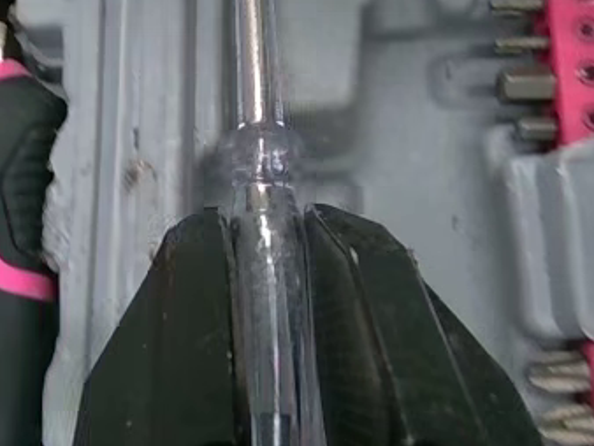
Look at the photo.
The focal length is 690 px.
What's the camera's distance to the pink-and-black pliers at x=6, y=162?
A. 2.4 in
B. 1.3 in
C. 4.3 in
C
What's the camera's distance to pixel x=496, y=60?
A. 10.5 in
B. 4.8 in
B
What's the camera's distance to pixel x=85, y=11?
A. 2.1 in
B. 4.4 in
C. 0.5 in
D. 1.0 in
B
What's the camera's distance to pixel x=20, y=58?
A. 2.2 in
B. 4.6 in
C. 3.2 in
B
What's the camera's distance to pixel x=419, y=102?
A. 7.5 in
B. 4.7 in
B
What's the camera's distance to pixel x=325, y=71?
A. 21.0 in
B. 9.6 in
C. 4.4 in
C
